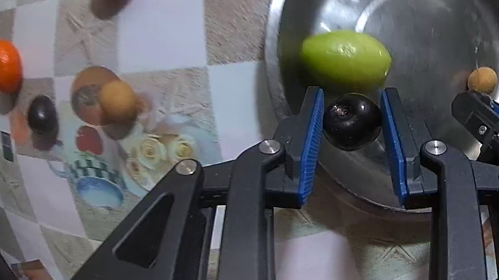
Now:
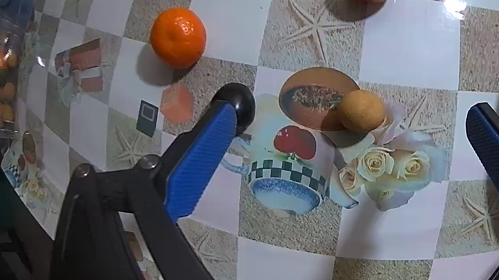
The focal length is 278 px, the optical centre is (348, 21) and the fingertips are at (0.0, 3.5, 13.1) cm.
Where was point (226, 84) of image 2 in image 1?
[35, 98]
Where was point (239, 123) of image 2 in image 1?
[45, 130]
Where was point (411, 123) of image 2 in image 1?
[168, 106]
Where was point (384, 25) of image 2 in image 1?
[135, 15]
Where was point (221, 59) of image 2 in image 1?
[33, 77]
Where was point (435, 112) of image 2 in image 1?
[189, 92]
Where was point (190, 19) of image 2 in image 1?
[6, 48]
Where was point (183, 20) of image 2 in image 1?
[1, 50]
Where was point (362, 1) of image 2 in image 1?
out of view
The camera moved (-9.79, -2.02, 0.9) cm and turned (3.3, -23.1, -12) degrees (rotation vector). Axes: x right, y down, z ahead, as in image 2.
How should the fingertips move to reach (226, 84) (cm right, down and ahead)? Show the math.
In image 1: (35, 98)
Lens distortion: too large to triangulate
Estimated depth ≈ 15.6 cm
Right of the camera ≈ -7.5 cm
Down from the camera ≈ 3.9 cm
From the fingertips = (right, down, depth) − fingertips = (-7.5, 3.9, 15.6) − (0.0, 3.5, 13.1) = (-7.5, 0.4, 2.5) cm
Between the fingers? no
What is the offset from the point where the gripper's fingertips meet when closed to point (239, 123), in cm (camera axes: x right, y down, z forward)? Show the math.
In image 1: (45, 130)
Lens distortion: too large to triangulate
Estimated depth ≈ 14.6 cm
Right of the camera ≈ -6.4 cm
Down from the camera ≈ 6.0 cm
From the fingertips = (right, down, depth) − fingertips = (-6.4, 6.0, 14.6) − (0.0, 3.5, 13.1) = (-6.4, 2.5, 1.5) cm
Between the fingers? no
